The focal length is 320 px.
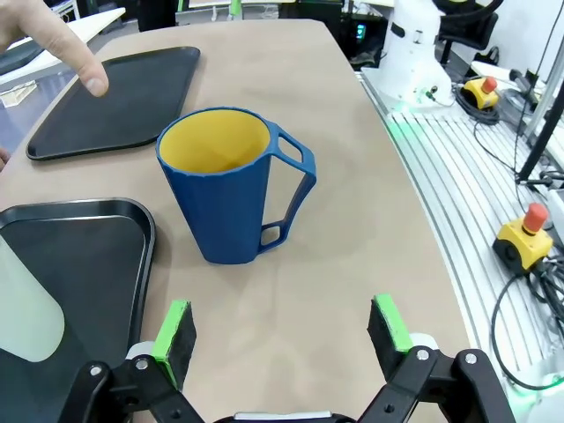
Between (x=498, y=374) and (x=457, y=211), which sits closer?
(x=498, y=374)

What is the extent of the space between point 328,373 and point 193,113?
22.0cm

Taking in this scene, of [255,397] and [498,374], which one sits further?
[498,374]

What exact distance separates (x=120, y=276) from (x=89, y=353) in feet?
0.25

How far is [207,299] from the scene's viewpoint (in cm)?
25.7

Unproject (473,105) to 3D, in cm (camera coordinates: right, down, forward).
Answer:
(54.1, -31.5, 74.4)

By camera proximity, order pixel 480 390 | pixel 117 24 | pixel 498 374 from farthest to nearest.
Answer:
pixel 117 24
pixel 498 374
pixel 480 390

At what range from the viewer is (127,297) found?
0.25 m

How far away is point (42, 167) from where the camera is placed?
367mm

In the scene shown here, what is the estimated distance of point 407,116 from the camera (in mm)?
696

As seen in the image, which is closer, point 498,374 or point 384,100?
point 498,374

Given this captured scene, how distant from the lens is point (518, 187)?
55.9 cm

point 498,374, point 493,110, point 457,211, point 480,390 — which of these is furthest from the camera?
point 493,110

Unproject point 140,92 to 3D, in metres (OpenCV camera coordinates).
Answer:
(-0.239, -0.212, 0.478)

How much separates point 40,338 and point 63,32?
0.741 feet

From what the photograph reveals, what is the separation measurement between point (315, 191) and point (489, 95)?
2.375ft

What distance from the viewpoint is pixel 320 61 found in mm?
557

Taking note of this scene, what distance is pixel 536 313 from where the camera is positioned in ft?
1.23

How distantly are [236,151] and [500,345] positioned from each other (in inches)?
17.04

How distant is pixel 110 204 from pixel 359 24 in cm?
253.1

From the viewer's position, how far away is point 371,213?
0.32m

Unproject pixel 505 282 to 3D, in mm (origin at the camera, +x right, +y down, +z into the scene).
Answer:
(360, 104, 416)

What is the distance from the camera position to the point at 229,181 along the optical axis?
18.8 centimetres
